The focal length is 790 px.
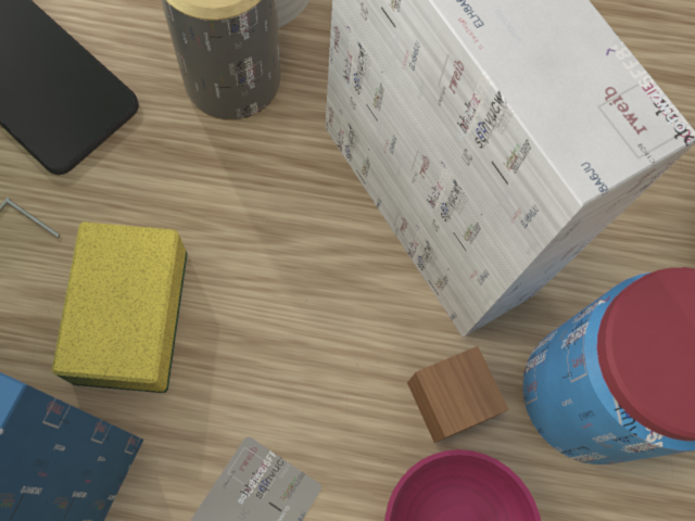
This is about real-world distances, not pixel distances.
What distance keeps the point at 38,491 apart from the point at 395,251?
0.874 feet

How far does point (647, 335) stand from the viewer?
1.176 ft

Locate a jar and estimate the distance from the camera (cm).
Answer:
(652, 369), 35.4 cm

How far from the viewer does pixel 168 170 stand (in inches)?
20.33

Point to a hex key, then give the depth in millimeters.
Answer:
(25,214), 499 millimeters

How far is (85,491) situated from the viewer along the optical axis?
385 mm

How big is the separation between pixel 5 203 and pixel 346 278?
226 mm

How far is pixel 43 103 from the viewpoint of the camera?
0.518 metres

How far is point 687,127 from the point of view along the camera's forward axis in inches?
11.64

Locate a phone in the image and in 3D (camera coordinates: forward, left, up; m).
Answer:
(27,76), at (0.523, 0.216, 0.125)

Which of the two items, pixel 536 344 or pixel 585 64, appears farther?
pixel 536 344

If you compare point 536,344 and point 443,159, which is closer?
point 443,159

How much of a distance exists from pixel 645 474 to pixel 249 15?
34.9 centimetres

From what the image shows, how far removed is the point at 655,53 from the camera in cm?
56.3

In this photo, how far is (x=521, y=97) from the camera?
0.296 metres

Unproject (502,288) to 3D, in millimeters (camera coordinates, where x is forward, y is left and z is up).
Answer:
(391, -76, -14)

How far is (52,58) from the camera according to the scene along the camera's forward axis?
52.8 centimetres

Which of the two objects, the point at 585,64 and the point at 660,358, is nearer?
the point at 585,64

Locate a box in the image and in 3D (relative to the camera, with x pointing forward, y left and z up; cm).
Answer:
(494, 136), at (31.6, -5.8, 4.9)

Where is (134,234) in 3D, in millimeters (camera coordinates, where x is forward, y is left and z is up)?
(459, 126, 15)

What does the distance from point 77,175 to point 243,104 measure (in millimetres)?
119
